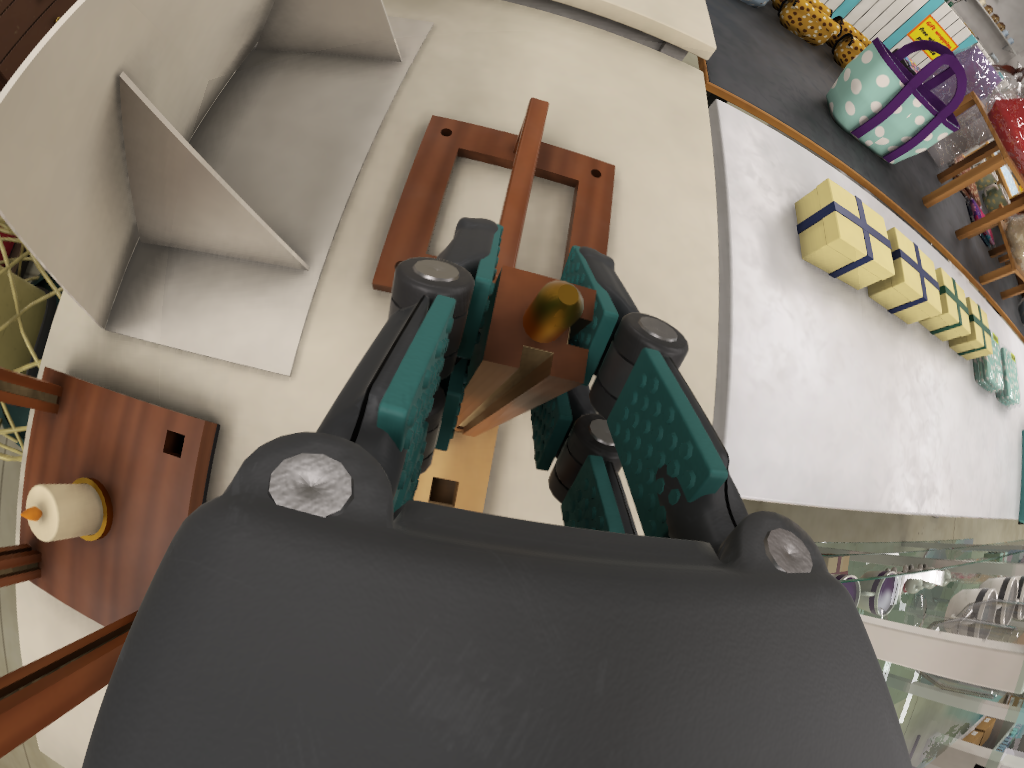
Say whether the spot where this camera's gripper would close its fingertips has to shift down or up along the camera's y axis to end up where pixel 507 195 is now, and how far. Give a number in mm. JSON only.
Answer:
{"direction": "up", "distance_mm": 115}

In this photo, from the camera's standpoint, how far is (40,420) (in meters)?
0.219

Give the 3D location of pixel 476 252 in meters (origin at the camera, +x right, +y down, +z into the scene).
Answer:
(-0.008, -0.030, 0.099)

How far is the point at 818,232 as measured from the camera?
43.1 cm

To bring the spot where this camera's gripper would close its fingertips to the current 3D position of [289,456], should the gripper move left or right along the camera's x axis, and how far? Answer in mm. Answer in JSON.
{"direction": "left", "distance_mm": 23}

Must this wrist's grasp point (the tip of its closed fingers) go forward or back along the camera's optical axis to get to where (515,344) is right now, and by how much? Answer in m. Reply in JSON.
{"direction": "back", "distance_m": 0.035}

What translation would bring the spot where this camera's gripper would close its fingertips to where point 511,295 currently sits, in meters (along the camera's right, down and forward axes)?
(-0.001, -0.004, -0.033)

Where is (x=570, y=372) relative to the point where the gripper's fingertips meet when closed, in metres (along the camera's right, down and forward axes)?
(0.011, 0.012, -0.034)

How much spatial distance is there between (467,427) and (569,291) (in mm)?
182

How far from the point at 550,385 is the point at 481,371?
0.016 m

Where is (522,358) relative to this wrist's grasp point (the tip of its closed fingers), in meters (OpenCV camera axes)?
(0.001, 0.009, -0.025)

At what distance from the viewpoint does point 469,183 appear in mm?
359

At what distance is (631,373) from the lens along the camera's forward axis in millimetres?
88

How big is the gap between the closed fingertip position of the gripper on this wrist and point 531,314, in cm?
4.1

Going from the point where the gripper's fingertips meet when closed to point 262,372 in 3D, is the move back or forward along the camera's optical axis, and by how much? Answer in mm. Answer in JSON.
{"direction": "forward", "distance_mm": 169}

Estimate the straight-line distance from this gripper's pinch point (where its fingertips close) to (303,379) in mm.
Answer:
233

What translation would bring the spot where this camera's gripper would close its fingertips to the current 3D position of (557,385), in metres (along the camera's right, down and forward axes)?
(0.009, 0.015, -0.027)

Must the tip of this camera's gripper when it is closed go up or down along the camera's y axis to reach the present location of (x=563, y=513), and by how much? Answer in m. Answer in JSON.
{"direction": "down", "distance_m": 0.047}

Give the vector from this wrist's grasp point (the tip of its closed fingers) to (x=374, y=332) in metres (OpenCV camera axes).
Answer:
(-0.103, -0.023, 0.193)
